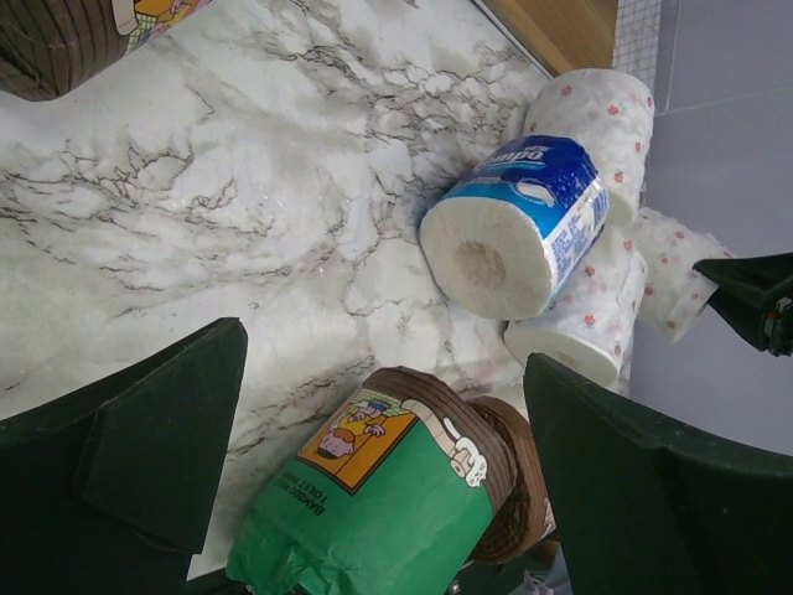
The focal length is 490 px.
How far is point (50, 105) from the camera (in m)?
0.200
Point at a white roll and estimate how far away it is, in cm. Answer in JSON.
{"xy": [601, 108], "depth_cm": 40.5}
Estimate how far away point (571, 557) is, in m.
0.113
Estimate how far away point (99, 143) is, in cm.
21.4
